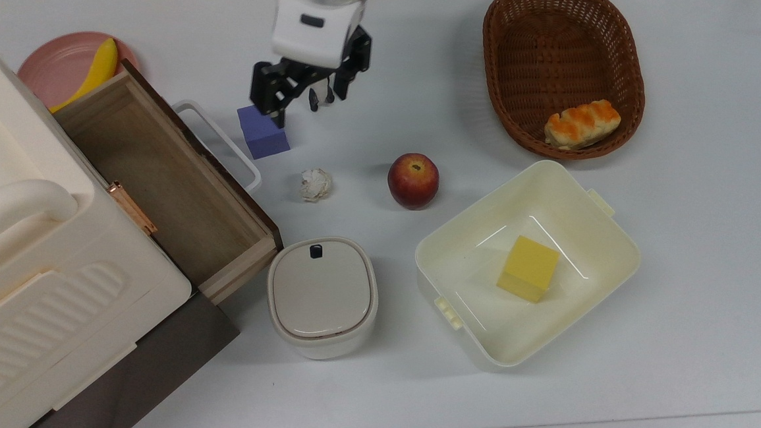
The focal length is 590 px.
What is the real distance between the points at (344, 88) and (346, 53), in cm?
10.6
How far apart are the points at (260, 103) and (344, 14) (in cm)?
16.3
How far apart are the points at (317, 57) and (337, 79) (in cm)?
20.2
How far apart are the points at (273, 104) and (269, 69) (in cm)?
5.4
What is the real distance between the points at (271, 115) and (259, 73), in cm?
7.5
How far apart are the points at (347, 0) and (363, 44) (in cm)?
13.7
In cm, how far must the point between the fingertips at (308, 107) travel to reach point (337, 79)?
5.0
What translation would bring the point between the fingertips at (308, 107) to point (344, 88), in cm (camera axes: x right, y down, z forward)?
4.5, -2.3, -0.5
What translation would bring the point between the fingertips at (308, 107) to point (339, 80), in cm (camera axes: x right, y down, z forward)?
3.9, -3.2, -0.5
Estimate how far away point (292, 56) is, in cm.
52.7
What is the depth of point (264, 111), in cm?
65.1
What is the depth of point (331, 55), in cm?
52.4
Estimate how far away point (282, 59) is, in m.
0.628
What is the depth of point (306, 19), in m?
0.525
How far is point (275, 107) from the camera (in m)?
0.662
